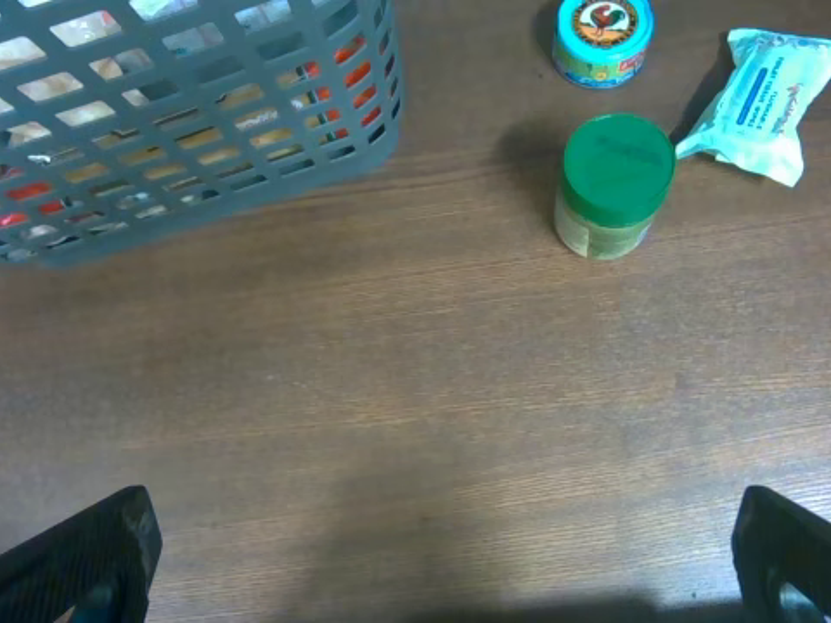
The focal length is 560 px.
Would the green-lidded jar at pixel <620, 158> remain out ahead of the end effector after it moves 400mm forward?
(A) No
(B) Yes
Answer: (A) No
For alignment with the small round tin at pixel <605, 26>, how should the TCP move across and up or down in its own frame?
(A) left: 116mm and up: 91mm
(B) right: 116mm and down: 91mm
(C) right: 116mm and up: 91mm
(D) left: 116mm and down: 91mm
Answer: (C) right: 116mm and up: 91mm
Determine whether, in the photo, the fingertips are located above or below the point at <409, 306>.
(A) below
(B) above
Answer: (A) below
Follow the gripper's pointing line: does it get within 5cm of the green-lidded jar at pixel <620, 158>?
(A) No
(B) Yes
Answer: (A) No
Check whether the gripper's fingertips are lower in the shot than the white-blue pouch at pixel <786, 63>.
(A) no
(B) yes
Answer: (B) yes
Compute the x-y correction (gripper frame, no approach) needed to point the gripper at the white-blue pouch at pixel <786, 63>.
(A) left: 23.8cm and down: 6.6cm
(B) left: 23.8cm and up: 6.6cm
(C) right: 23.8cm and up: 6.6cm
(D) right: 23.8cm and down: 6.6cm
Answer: (C) right: 23.8cm and up: 6.6cm
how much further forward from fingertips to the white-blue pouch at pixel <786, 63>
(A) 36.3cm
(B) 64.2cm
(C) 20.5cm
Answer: (A) 36.3cm
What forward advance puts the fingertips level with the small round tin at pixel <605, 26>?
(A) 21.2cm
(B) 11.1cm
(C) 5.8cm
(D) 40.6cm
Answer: (D) 40.6cm
